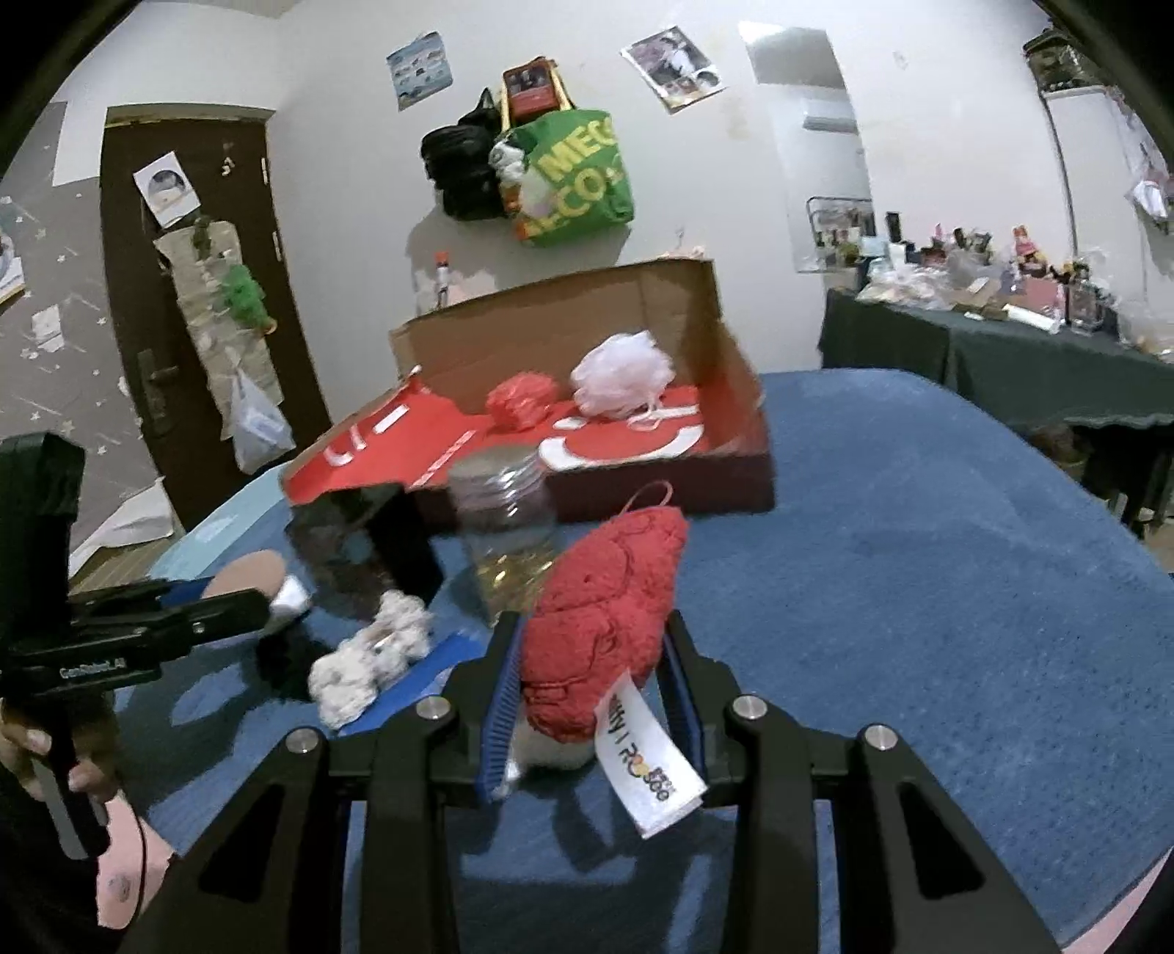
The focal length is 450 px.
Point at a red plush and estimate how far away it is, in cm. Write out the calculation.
Position in the image: (605, 604)
Edge pixels: (537, 603), (662, 636)
Size in pixels = √((662 − 537)² + (636 − 603)²) = 129 px
Physical size ≈ 3.2 cm
Depth = focal length × physical size / size in pixels = 450 × 3.2 / 129 = 11.2 cm
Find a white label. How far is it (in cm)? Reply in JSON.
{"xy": [654, 780], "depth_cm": 6.7}
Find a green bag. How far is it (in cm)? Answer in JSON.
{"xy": [572, 147], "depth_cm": 86.8}
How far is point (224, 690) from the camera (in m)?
0.18
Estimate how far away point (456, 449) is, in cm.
43.1
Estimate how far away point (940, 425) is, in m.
0.29
